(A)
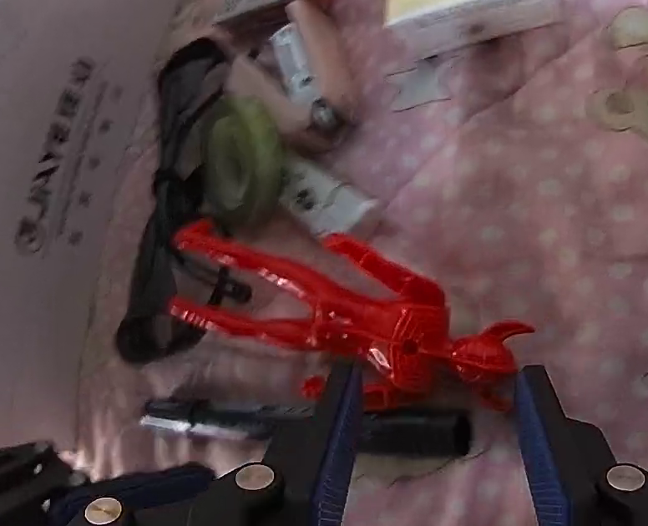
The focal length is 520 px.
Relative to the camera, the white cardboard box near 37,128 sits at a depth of 22.9cm.
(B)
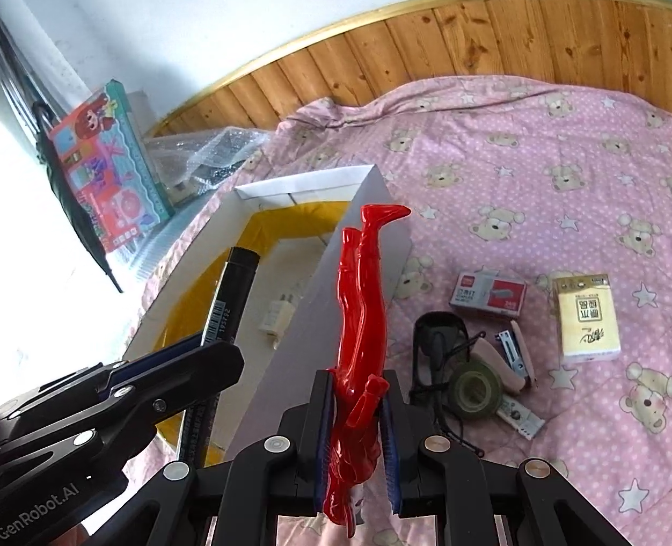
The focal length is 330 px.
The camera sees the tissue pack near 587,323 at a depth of 21.1cm.
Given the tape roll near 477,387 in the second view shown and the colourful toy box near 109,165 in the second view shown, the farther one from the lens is the colourful toy box.
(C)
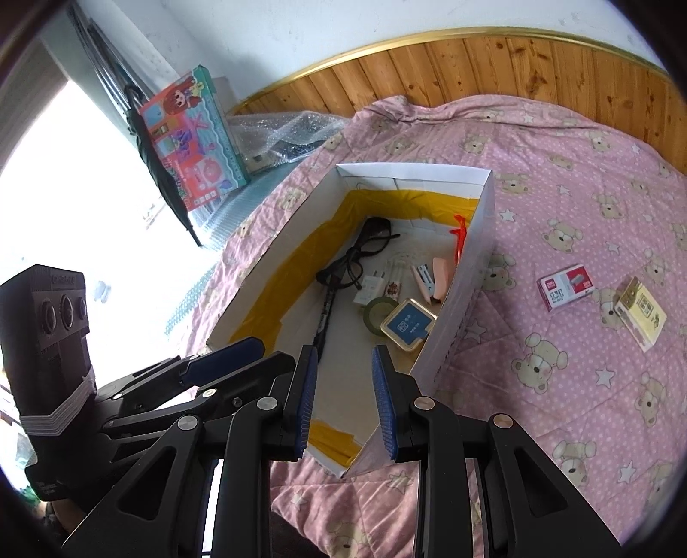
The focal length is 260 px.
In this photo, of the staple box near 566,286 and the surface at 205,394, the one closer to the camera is the surface at 205,394.
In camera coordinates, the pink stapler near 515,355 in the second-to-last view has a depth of 23.8cm.
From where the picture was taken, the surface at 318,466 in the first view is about 8.5cm away.
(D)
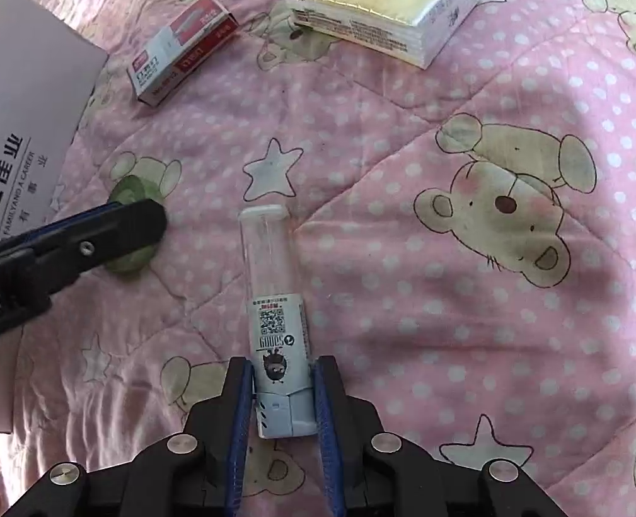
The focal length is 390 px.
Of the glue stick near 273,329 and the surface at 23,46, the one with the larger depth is the surface at 23,46.
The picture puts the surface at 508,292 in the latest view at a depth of 10.6cm.
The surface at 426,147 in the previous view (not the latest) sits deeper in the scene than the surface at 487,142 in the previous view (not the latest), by 6.4cm.
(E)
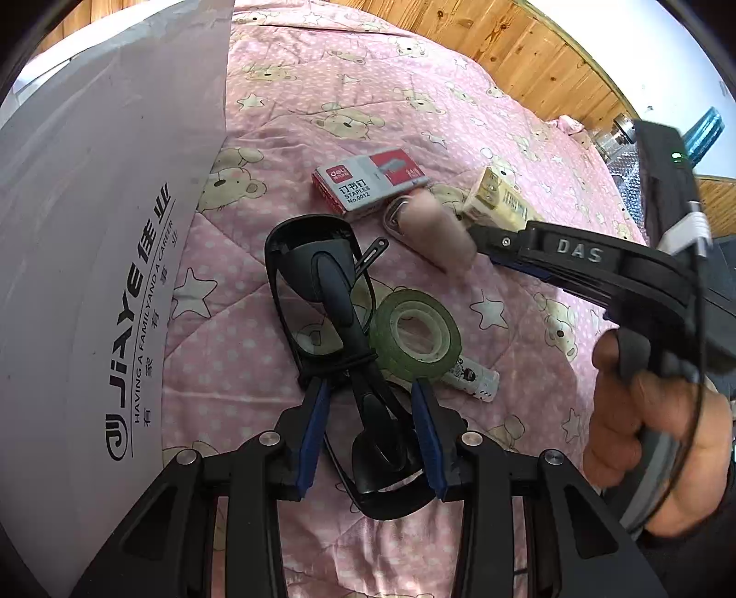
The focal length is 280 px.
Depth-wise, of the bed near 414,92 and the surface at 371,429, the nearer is the surface at 371,429.
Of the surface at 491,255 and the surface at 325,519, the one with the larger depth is the surface at 491,255.
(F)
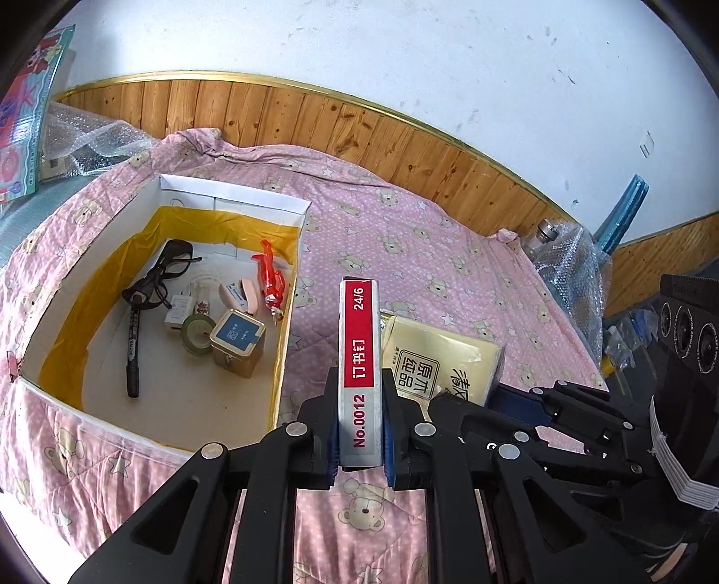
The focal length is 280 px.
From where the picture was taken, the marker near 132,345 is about 23.0cm away.
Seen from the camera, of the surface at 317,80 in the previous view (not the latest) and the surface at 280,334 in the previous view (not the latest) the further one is the surface at 317,80 in the previous view (not the latest).
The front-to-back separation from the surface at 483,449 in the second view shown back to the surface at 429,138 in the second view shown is 28.3cm.
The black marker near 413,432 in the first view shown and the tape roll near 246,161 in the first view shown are 10.7cm apart.
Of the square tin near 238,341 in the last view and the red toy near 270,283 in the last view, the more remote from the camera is the red toy.
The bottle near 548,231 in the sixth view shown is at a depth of 63.9cm.
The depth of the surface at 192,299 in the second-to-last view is 12.0cm.
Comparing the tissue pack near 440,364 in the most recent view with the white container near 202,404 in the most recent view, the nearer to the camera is the tissue pack.
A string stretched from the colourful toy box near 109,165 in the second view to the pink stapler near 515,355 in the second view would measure 106.0cm.
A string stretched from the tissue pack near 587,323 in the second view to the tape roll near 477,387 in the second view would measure 10.9cm.
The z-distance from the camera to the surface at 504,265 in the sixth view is 69.7cm.
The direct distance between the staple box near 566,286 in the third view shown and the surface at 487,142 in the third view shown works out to 33.0cm.
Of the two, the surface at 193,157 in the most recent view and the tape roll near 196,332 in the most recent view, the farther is the surface at 193,157 in the most recent view.
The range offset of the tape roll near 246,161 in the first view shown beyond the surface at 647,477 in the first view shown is 11.2cm.
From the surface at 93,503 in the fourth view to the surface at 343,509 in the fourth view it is 5.1cm.
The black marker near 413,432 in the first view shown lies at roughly 12.9cm from the camera.
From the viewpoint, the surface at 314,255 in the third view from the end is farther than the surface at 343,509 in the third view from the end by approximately 6.7cm.
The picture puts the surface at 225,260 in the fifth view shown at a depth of 13.4cm.
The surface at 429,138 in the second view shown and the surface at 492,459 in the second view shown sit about 47.0cm from each other.
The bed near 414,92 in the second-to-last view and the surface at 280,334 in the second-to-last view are 32.8cm apart.
